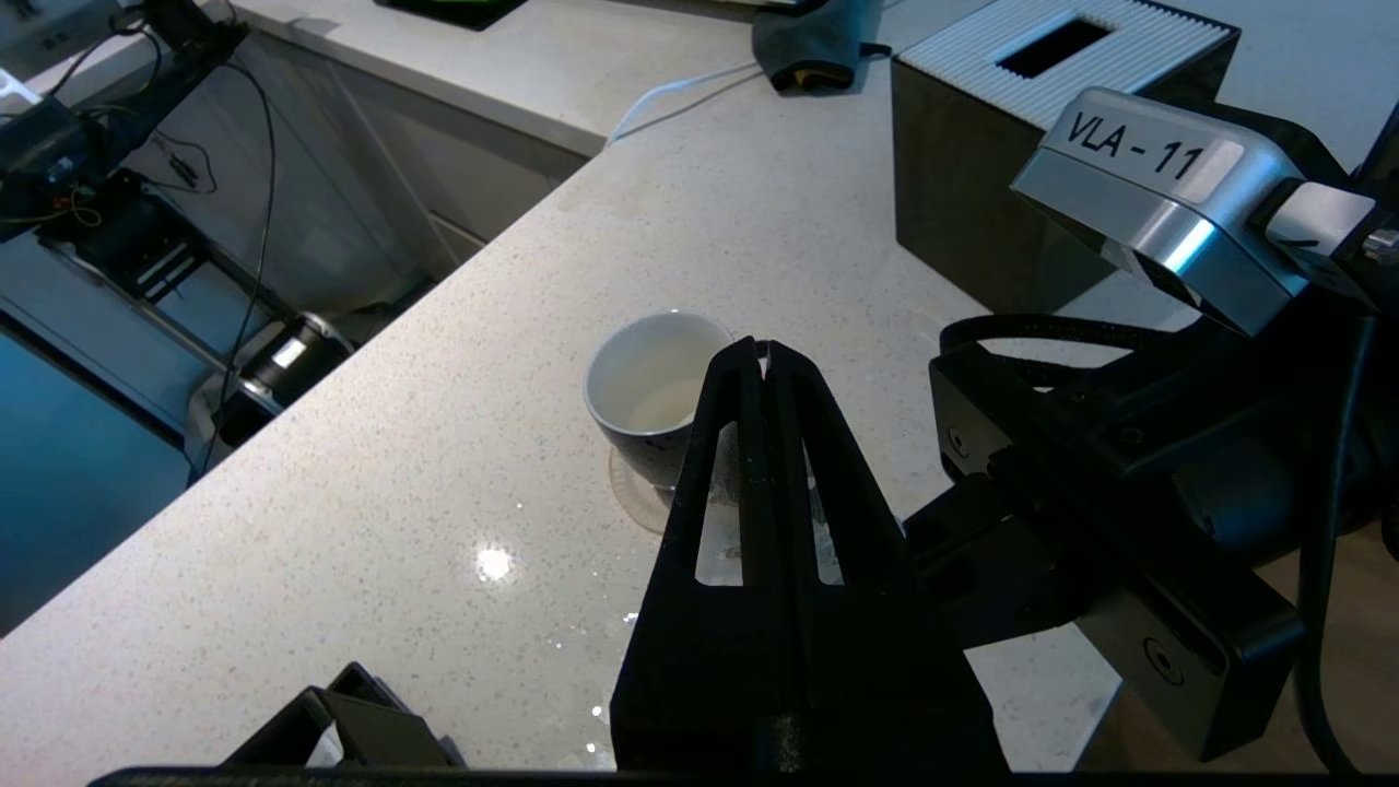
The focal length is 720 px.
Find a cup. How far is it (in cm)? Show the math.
Position in the image: (648, 367)
Opposite edges: (620, 455), (677, 311)
Size in pixels = √((677 − 620)² + (455 − 311)²) = 155 px
Physical size ≈ 9.4 cm
Distance = focal length × physical size ÷ size in pixels = 720 × 9.4 ÷ 155 = 43.7 cm
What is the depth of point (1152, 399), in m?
0.17
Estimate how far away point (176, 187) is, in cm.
123.7
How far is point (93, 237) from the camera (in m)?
1.09
